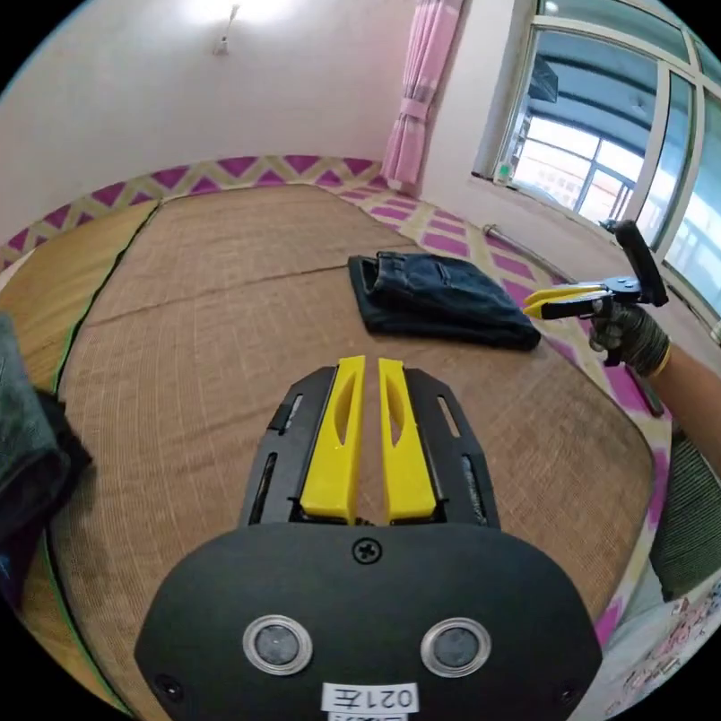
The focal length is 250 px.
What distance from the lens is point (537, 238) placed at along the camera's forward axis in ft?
3.387

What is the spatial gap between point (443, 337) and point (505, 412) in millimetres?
186

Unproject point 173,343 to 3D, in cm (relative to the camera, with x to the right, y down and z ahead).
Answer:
(-33.8, -3.0, 38.8)

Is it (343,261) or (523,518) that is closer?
(523,518)

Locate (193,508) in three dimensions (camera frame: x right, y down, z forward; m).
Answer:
(-0.196, 0.171, 0.228)

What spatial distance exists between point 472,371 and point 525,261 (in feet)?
3.233

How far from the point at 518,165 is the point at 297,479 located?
1.849 metres

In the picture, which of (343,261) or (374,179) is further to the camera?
(374,179)

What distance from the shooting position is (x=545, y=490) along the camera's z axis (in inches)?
11.06

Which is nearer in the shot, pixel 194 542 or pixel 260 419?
pixel 194 542

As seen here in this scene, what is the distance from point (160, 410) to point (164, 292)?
33.3cm

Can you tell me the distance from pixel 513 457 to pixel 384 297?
0.355 m

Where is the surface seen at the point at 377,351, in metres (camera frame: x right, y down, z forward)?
(0.030, -0.015, 0.436)

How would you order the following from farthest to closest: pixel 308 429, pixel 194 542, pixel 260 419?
pixel 260 419, pixel 194 542, pixel 308 429

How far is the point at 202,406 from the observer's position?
320 mm

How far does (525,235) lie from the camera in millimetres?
1081

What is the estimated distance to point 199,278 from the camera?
20.91 inches

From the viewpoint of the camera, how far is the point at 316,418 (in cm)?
8.8

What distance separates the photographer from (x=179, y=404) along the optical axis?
0.314 m

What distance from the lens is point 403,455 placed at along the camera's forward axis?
7.6 centimetres

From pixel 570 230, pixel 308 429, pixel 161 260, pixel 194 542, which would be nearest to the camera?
pixel 308 429

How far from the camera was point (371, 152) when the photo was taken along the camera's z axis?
150.1 cm

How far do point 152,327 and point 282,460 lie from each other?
515 millimetres
